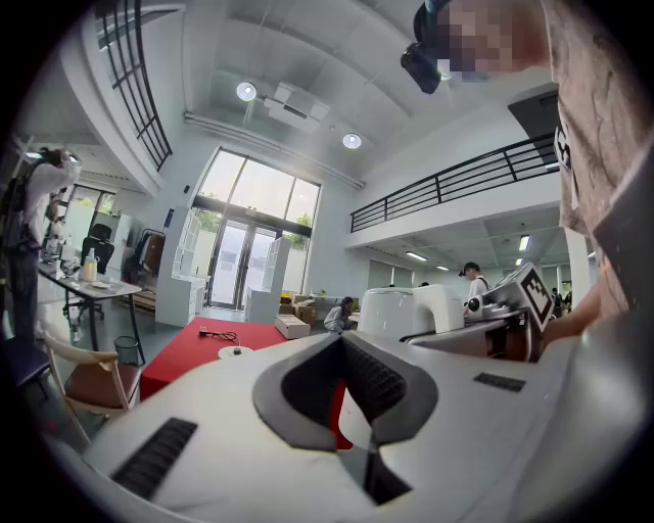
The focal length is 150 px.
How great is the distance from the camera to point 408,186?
315.2 centimetres

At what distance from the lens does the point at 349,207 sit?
4907 mm

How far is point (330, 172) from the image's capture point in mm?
4323

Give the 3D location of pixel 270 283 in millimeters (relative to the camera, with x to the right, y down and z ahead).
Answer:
(-1227, 486, 2847)

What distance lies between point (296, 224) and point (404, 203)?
9.232 ft

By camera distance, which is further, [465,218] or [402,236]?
[402,236]

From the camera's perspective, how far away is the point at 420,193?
298.1cm

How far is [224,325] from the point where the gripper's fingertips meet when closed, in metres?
0.86

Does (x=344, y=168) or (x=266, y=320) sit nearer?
(x=266, y=320)

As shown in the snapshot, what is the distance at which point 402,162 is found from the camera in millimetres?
3494

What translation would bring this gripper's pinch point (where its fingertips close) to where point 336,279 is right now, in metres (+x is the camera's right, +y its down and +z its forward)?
(0.090, 0.555, 4.333)

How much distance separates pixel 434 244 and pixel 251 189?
16.858 feet

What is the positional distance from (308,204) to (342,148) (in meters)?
2.10

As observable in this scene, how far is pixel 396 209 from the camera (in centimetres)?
352.8

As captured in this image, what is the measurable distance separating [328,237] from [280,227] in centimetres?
137.7

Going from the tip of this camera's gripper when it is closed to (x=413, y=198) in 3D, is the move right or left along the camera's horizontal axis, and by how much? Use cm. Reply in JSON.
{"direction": "right", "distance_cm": 176.3}

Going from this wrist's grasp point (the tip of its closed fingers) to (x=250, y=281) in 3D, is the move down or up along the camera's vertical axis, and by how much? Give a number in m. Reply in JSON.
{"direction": "down", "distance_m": 0.515}

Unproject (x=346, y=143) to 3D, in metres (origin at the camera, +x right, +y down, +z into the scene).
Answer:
(0.347, -2.972, 3.420)

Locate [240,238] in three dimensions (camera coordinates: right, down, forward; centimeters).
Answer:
(-231.4, -50.1, 348.8)

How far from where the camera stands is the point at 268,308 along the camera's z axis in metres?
2.63

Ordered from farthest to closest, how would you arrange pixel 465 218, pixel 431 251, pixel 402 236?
pixel 431 251
pixel 402 236
pixel 465 218

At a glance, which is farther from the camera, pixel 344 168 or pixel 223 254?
pixel 344 168

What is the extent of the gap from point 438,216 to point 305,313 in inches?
127.27

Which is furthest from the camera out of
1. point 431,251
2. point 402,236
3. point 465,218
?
point 431,251

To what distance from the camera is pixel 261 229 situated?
147.95 inches

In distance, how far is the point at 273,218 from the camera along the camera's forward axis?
3845 millimetres

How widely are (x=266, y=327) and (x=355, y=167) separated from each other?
5.46 m
